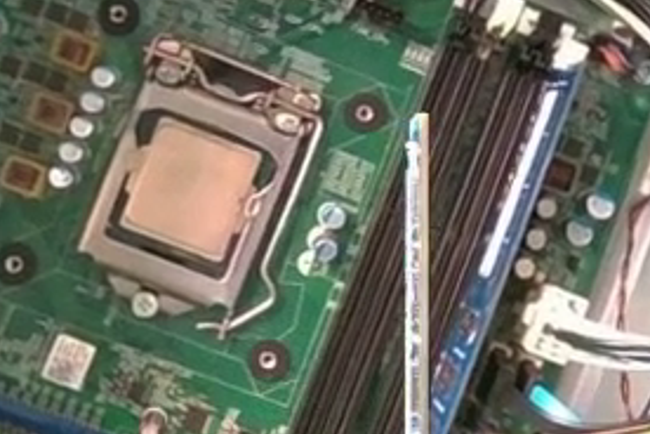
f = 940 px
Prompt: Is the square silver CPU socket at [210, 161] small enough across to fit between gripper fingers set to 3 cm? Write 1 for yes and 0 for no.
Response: 0

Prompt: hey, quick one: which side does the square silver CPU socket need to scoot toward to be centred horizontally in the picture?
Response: right

